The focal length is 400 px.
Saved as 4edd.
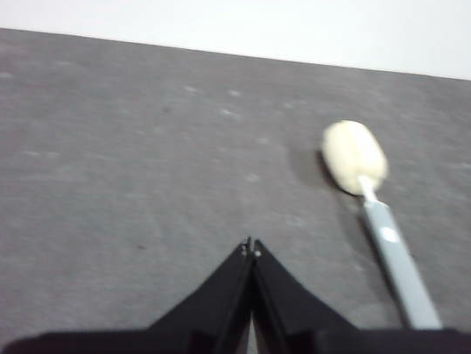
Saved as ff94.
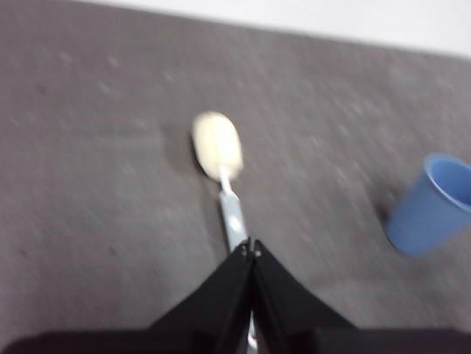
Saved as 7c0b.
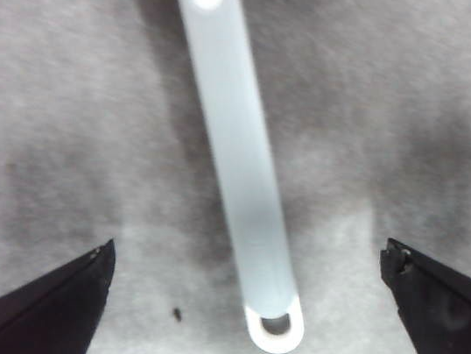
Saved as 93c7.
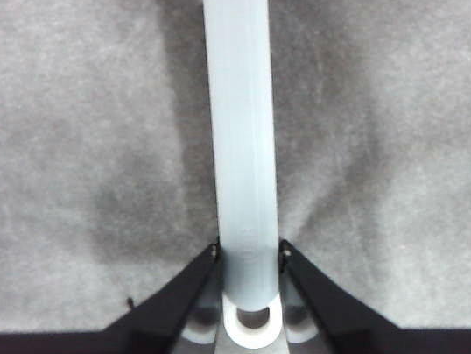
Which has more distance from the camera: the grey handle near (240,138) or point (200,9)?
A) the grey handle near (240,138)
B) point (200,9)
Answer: B
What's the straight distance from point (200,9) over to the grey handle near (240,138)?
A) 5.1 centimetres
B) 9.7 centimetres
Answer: A
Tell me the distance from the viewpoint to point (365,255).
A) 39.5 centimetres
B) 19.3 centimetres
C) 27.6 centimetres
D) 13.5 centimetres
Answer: D
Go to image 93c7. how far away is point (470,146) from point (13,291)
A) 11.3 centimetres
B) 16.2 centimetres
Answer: B
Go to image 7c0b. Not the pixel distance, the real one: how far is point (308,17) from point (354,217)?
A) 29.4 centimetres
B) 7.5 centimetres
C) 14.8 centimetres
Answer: B
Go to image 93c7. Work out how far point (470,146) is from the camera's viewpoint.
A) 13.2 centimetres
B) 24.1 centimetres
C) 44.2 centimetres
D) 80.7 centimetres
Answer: A
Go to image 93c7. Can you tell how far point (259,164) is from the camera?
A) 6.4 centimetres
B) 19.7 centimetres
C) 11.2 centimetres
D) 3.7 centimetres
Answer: C
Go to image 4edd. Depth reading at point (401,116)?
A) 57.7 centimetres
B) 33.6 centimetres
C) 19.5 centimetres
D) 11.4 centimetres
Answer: A
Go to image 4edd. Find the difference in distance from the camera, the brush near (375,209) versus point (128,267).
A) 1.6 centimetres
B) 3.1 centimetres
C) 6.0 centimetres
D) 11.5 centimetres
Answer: C
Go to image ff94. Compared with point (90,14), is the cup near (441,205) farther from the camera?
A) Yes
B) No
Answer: B
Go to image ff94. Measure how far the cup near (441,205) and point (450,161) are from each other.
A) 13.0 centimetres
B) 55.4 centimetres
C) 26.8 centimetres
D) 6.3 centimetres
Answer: D
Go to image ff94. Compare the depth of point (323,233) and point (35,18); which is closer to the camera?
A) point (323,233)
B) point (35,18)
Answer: A
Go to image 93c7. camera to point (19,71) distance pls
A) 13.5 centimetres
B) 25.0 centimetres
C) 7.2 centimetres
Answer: A
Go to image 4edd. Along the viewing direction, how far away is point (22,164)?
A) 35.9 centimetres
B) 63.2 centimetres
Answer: A
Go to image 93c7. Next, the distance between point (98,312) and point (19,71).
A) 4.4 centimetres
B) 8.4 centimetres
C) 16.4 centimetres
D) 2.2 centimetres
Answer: B
